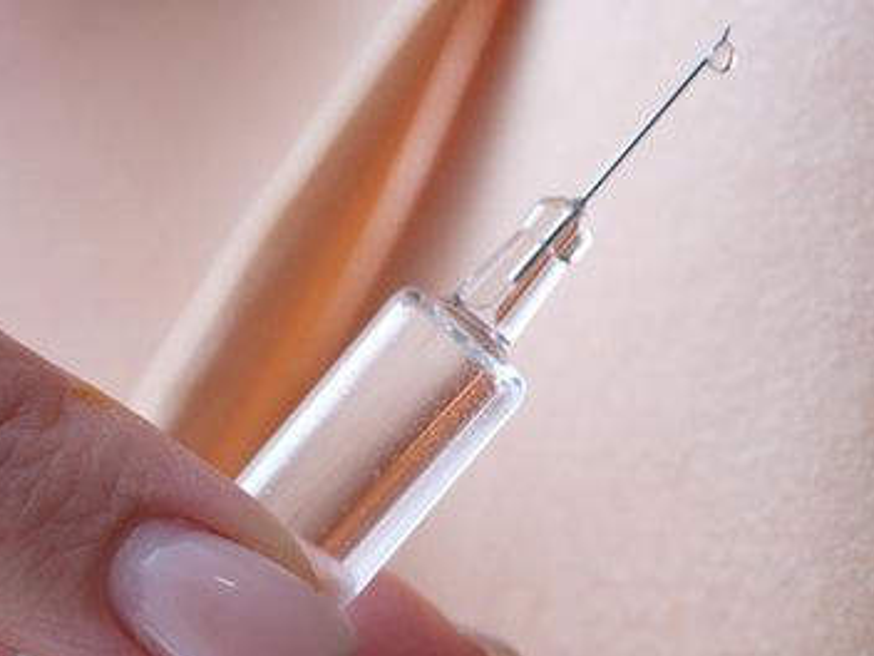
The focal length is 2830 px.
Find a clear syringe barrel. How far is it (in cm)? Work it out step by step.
Position in the image: (386, 431)
Edge pixels: (301, 540), (477, 319)
Apparent span = sqrt((477 - 301)^2 + (540 - 319)^2) = 283 px
True span ≈ 1.5 cm
Depth = focal length * true span / apparent span = 2830 * 1.5 / 283 = 15.0 cm
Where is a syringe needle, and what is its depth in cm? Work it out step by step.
Position in the image: (706, 63)
Edge pixels: (577, 207), (733, 28)
Apparent span = sqrt((733 - 577)^2 + (207 - 28)^2) = 237 px
True span ≈ 1.3 cm
Depth = focal length * true span / apparent span = 2830 * 1.3 / 237 = 15.5 cm
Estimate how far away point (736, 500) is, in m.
0.166
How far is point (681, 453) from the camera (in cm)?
16.9
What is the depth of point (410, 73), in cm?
18.0
